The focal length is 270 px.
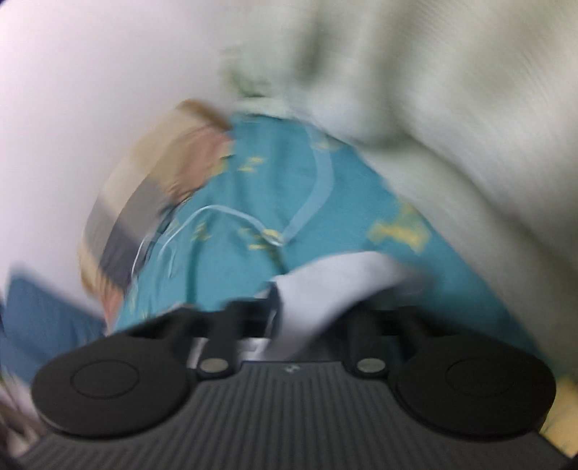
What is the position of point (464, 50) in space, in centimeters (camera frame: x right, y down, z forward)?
(4.7, -4.8, 5.1)

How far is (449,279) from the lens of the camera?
14.1 cm

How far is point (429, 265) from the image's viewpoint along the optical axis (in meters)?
0.156

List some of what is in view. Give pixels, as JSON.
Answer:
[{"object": "white shirt", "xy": [332, 278]}]

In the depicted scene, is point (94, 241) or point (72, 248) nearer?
point (94, 241)

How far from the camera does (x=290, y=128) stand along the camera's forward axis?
41.5 cm

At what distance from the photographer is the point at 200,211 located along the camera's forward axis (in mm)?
523

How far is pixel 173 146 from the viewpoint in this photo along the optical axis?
720 millimetres

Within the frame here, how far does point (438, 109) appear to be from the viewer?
7.1 cm

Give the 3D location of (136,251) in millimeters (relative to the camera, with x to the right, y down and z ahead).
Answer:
(-450, 79, 668)

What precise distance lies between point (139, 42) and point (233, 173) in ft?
2.789

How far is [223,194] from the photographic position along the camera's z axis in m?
0.481

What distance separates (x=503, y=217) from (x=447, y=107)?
41 mm

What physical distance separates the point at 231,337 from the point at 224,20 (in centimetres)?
106.0

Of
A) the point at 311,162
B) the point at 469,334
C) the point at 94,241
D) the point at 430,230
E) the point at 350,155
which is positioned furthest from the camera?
the point at 94,241

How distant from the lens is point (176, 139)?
0.726 meters

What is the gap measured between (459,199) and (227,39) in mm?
1108

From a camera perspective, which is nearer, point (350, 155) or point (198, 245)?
point (350, 155)
